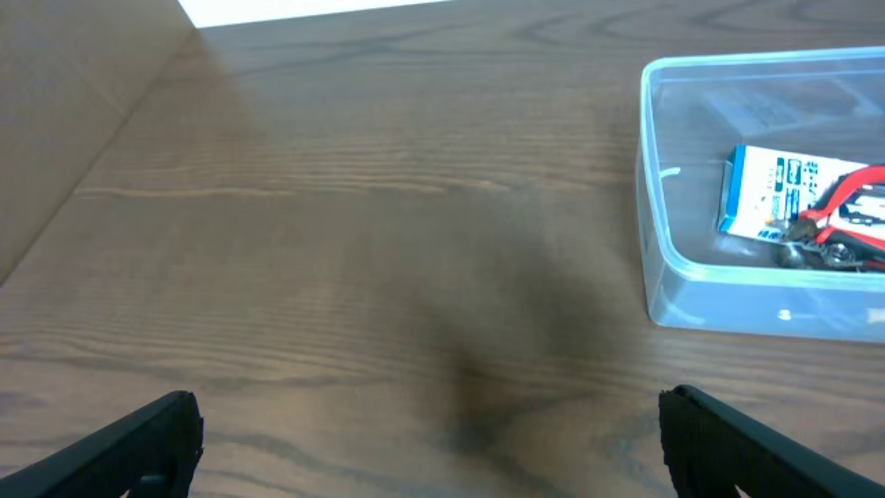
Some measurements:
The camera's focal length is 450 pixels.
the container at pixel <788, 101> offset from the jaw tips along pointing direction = 289 millimetres
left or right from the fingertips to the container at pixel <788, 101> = right
